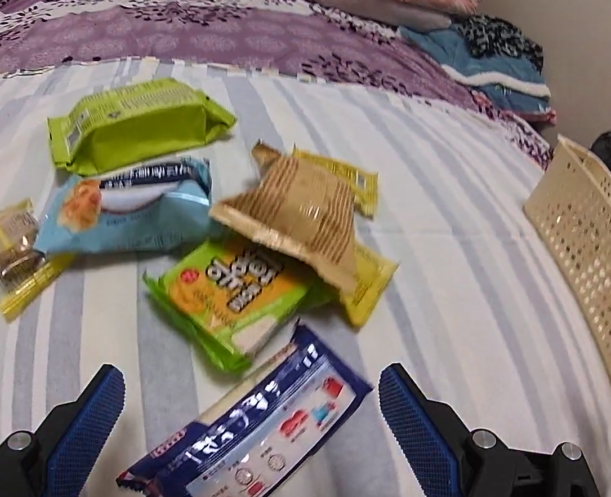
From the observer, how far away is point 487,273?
0.265 m

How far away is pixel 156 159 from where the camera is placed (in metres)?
0.246

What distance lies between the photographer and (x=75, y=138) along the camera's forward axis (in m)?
0.203

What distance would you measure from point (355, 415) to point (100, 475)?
12.7 cm

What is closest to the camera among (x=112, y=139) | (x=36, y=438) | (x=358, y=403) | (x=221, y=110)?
(x=36, y=438)

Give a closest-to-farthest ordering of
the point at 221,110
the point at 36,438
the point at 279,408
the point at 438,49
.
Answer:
the point at 36,438 < the point at 279,408 < the point at 221,110 < the point at 438,49

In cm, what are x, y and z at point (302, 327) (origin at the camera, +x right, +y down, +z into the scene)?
(-0.1, 4.0, 17.5)

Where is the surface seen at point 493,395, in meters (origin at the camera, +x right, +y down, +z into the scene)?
(0.129, 0.092, 0.191)

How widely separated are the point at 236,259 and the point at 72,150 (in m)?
0.153

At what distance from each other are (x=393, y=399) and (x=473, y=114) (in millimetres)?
875

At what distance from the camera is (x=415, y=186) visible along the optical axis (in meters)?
0.314

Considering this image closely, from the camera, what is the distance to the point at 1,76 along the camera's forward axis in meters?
0.381

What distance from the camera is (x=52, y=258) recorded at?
0.154 m

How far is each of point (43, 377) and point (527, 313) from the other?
0.345 meters

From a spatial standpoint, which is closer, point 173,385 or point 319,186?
point 173,385

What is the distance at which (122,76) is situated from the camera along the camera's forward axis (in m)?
0.424

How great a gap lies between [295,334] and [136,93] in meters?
0.226

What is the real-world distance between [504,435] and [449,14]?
1.376 m

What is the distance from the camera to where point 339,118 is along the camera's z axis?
1.214 ft

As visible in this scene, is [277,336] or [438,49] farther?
[438,49]

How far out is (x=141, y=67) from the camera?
1.520ft

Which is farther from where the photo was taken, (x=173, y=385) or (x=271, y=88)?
(x=271, y=88)

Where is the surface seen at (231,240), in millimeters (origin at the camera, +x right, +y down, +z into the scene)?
(-39, -5, 182)
